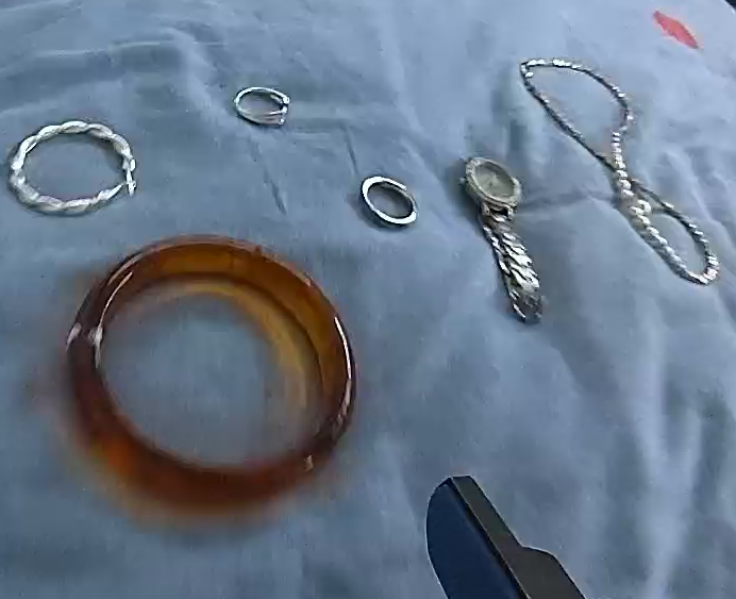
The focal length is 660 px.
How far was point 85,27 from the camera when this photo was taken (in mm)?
233

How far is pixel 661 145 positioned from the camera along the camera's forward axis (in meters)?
0.322

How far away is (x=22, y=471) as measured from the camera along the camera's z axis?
5.37 inches

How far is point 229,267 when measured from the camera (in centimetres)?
18.5

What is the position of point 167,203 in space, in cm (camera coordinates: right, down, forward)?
(-6.1, -3.0, 19.4)

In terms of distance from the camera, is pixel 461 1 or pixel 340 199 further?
pixel 461 1

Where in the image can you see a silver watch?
(504, 235)

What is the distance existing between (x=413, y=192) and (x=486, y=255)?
0.034m

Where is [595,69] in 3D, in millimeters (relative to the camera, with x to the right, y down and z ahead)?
(138, -130, 352)

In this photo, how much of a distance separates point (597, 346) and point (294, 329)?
4.23 inches

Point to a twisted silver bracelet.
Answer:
(70,167)

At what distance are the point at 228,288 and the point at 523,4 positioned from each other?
0.994ft

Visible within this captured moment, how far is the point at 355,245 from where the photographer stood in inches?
8.25

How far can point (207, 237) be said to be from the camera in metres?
0.183

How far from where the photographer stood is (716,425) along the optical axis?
21.7cm

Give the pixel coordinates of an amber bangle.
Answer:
[208,372]

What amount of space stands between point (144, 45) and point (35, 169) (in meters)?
0.080

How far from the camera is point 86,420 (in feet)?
0.489

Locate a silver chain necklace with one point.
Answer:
(621,167)

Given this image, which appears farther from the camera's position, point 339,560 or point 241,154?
point 241,154

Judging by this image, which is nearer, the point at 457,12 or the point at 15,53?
the point at 15,53
